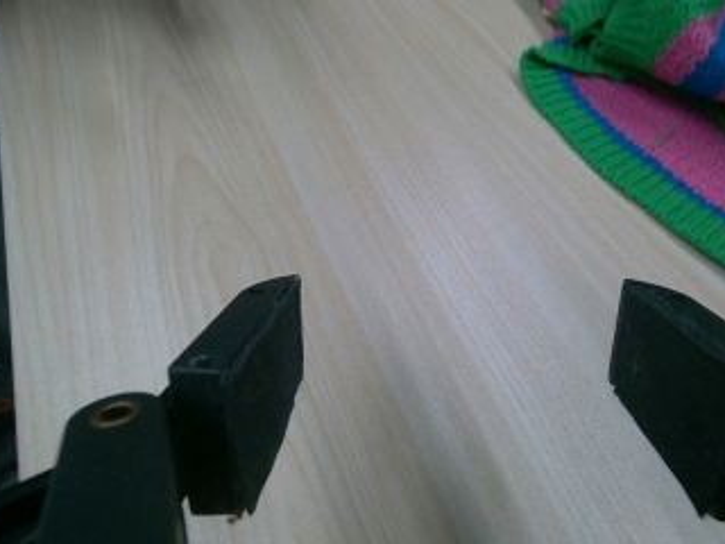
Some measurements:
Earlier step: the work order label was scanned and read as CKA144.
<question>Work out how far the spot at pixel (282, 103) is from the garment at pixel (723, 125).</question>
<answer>193 mm</answer>
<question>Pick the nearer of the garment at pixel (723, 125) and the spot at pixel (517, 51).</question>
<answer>the garment at pixel (723, 125)</answer>
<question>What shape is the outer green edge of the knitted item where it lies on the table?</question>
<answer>The green edge is curved, like part of an arc.</answer>
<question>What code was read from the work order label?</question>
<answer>CKA144</answer>
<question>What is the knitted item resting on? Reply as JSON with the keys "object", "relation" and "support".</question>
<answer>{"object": "knitted item", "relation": "on", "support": "wood-grain table"}</answer>
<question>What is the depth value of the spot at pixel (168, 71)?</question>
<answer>245 mm</answer>
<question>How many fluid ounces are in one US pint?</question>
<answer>16 fluid ounces</answer>
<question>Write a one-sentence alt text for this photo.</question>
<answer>Black gripper jaws are open above a pale wood-grain table, with a colourful striped knitted item in the upper right corner.</answer>
